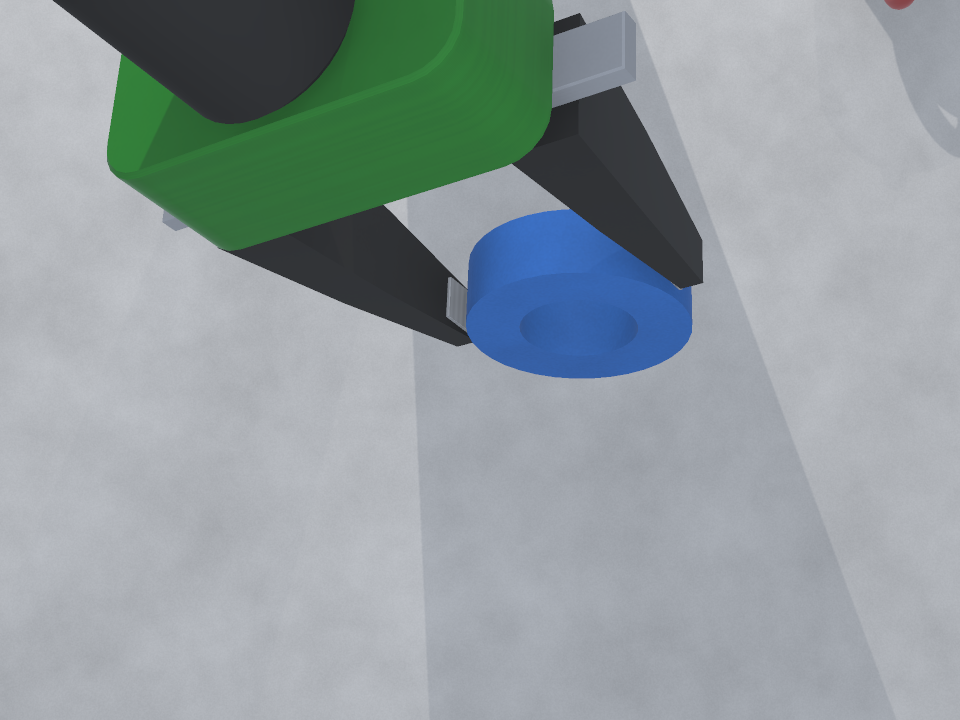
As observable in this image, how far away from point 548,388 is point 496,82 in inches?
18.17

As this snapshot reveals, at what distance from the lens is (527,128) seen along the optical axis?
14.78 inches

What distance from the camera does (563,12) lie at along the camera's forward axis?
0.842m

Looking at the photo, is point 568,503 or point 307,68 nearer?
point 307,68

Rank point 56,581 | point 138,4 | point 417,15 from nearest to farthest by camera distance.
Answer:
1. point 138,4
2. point 417,15
3. point 56,581

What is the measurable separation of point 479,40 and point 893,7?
48.2cm

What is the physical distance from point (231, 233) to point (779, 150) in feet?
1.548

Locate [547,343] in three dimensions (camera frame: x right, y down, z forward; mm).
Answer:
(19, -5, 492)

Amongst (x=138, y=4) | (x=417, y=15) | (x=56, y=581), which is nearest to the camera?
(x=138, y=4)

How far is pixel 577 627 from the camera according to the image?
80.6 cm

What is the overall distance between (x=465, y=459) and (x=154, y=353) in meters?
0.153

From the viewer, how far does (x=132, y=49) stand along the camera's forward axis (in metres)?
0.353

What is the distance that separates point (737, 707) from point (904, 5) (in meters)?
0.322

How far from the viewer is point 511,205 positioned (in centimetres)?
83.0

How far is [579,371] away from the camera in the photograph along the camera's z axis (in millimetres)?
501

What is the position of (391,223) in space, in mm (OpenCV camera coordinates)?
(-23, -36, 468)

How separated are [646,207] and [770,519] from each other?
0.416 m

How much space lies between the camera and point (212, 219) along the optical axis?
15.97 inches

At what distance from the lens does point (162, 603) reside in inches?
31.83

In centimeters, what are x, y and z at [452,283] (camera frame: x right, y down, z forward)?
(-0.8, -2.1, 48.7)

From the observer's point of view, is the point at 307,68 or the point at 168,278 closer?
the point at 307,68

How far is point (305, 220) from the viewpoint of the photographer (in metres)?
0.404
